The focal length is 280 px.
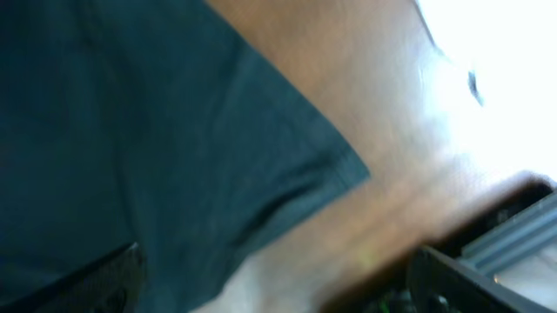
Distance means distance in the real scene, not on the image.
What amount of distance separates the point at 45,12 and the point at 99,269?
24.6cm

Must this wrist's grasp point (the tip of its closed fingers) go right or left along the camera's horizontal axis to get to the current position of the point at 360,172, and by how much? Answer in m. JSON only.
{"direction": "right", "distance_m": 0.081}

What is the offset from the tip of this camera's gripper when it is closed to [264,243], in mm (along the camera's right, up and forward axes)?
(-13, -60, 211)

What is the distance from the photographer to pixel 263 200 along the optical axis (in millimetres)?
284

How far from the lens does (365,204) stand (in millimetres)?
283

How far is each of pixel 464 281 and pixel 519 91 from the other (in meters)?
0.244

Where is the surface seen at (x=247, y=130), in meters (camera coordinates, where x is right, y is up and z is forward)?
(-0.026, 0.022, 0.255)

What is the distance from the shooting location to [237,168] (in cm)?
27.0

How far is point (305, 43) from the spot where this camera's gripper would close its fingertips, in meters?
0.181

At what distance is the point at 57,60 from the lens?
23.4cm

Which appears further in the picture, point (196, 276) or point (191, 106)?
point (196, 276)

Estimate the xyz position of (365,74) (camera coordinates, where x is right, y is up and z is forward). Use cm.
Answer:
(7.4, 6.7, 23.2)

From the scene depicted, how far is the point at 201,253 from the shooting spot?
31.5 cm

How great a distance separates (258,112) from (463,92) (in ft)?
0.571

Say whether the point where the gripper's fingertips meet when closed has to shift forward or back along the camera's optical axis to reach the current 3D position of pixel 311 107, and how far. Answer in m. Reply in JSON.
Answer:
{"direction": "forward", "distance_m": 0.150}

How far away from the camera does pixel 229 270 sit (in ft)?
1.063

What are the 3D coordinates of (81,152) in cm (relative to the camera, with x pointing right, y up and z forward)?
(-18.6, 0.3, 26.8)

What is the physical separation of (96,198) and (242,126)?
0.174m

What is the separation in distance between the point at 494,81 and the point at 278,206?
21.9 cm

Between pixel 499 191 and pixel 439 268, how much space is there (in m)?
0.261

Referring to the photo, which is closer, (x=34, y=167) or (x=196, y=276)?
(x=34, y=167)

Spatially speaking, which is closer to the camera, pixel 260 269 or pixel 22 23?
pixel 22 23

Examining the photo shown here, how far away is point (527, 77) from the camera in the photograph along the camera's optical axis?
0.229 metres

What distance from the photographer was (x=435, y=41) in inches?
8.66

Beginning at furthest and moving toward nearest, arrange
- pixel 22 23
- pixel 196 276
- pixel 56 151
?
pixel 196 276
pixel 56 151
pixel 22 23

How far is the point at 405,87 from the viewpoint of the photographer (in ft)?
0.773

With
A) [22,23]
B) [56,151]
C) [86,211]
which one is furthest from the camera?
[86,211]
